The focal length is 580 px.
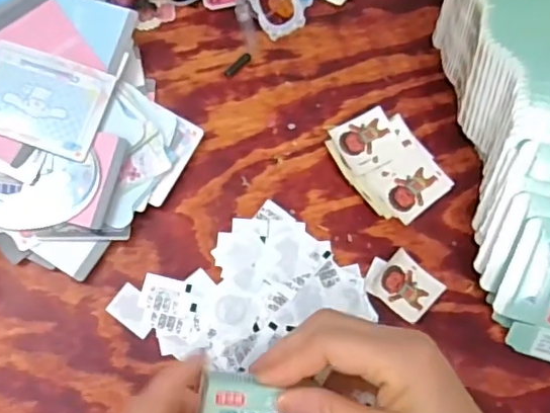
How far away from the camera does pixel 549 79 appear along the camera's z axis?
38.2 cm

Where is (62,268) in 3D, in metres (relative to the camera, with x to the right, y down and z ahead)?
(-0.139, 0.040, 0.362)

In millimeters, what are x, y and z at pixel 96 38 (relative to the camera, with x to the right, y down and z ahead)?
(-122, -114, 393)

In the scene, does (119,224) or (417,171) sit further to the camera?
(417,171)

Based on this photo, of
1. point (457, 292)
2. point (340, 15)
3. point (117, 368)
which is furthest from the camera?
point (340, 15)

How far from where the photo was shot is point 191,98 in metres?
0.413

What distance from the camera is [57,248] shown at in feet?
1.191

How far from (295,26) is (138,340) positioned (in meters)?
0.242

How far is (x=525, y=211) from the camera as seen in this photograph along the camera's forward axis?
0.370 m

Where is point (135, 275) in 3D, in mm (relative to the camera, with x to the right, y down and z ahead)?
(-92, 46, 371)

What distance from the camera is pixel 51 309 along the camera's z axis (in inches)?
14.17

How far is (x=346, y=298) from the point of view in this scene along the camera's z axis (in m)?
0.376

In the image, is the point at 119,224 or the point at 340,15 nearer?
the point at 119,224

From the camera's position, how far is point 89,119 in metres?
0.374

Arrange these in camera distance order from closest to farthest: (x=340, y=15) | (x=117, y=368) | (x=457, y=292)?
(x=117, y=368), (x=457, y=292), (x=340, y=15)

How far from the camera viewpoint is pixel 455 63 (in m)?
0.402

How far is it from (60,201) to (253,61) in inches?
6.63

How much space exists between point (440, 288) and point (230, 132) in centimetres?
17.4

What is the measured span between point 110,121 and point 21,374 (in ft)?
0.572

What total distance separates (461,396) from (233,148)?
21.5cm

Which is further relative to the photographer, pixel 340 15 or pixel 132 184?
pixel 340 15

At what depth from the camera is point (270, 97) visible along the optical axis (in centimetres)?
41.7

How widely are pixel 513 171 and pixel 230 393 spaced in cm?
21.8
